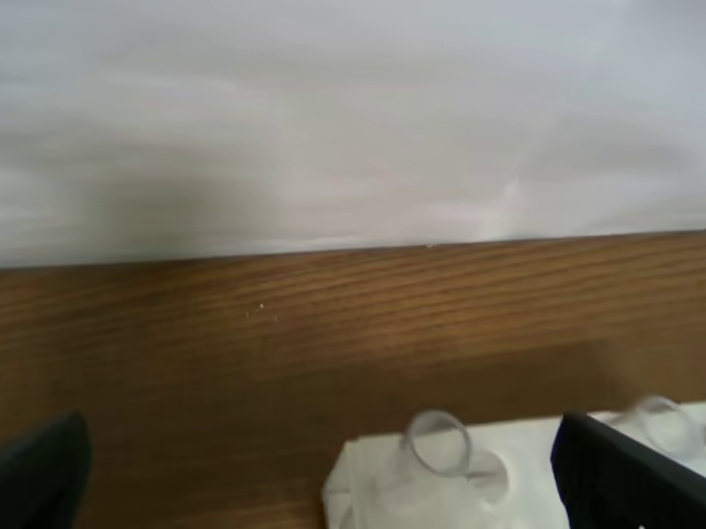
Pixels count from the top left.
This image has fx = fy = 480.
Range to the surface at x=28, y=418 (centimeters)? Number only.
22.7
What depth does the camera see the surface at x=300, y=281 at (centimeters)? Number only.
29.7
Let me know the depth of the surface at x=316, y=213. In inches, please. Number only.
11.0
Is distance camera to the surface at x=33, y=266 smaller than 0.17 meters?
No.
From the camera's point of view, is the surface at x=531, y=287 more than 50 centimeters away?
No.
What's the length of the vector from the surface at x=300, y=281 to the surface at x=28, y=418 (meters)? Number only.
0.163
